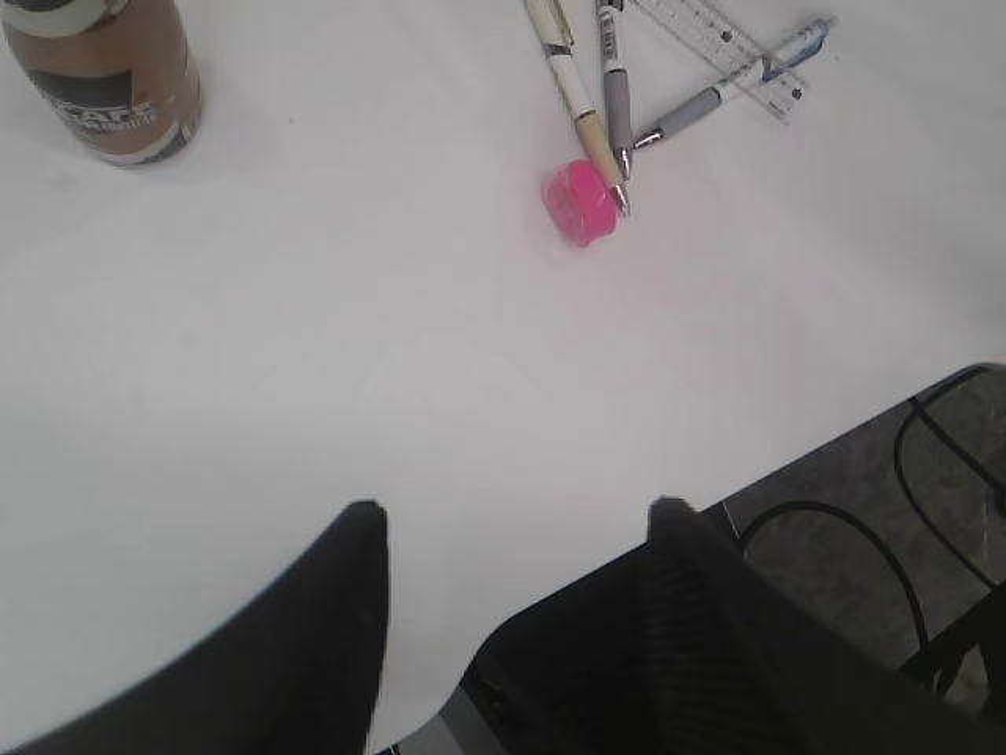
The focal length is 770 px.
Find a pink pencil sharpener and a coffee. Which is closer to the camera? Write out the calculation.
Pink pencil sharpener: pixel (580, 202), depth ≈ 36.0 cm
Coffee: pixel (101, 73), depth ≈ 26.1 cm
Comparison: 26.1 < 36.0
Closer: coffee
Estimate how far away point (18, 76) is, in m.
0.335
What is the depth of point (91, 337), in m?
0.334
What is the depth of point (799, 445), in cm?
41.7
